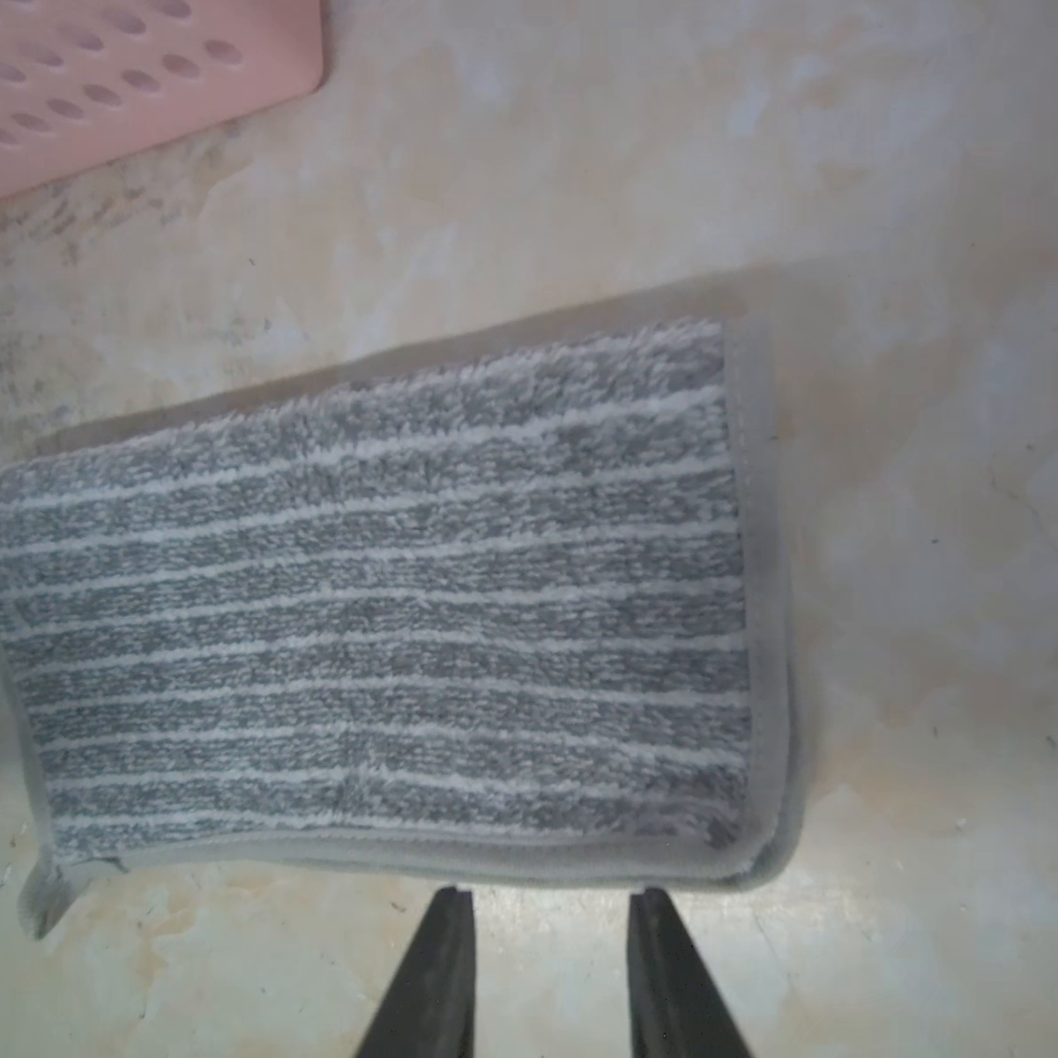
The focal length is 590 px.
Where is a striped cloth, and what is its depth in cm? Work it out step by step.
Position in the image: (383, 607)
Endpoints: (337, 389), (380, 831)
Size in pixels = √((380 - 337)² + (831 - 389)²) = 444 px
Real size ≈ 11.2 cm
Depth = focal length · real size / size in pixels = 590 · 11.2 / 444 = 14.9 cm
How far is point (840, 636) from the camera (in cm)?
13.7
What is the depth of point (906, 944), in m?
0.136
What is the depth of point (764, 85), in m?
0.138
